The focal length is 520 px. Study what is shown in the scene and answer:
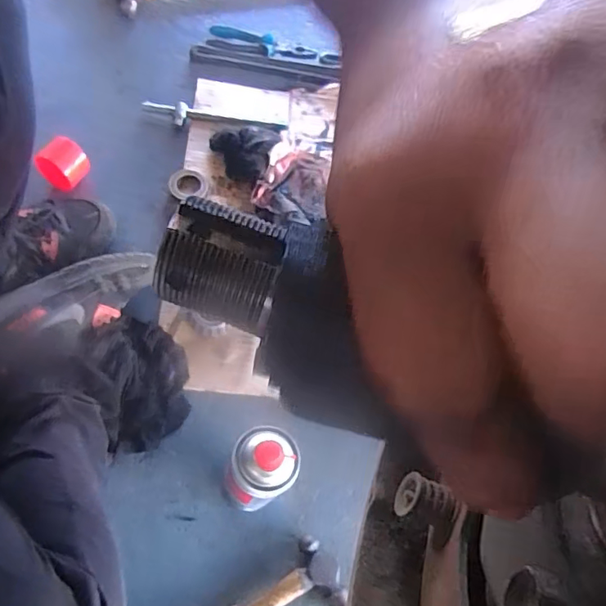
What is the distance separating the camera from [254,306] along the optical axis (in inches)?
4.81

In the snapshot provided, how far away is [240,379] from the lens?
0.704 metres

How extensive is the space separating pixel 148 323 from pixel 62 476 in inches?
11.44

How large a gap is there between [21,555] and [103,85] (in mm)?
810

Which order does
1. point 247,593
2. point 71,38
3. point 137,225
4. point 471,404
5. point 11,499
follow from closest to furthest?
point 471,404
point 11,499
point 247,593
point 137,225
point 71,38

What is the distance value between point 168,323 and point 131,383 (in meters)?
0.107

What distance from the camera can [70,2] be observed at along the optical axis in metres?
0.997

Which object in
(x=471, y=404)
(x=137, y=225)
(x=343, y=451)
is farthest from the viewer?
(x=137, y=225)

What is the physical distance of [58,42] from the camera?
0.952m

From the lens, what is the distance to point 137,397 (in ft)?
2.138

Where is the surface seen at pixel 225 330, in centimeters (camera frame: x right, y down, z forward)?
(-11.4, 4.2, 73.0)

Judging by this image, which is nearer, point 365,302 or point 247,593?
point 365,302

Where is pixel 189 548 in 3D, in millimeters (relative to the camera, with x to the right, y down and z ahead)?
(-140, 303, 599)

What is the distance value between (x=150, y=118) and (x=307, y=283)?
0.866m

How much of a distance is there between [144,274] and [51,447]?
27.3cm

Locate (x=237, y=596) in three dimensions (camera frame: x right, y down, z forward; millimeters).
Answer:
(-79, 356, 590)

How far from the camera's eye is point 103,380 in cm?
62.3

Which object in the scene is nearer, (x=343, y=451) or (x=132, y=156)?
(x=343, y=451)

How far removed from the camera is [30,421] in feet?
1.695

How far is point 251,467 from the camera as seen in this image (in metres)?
0.471

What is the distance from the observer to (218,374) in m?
0.702

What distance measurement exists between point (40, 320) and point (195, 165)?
38.3cm

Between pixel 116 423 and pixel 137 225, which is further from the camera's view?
pixel 137 225
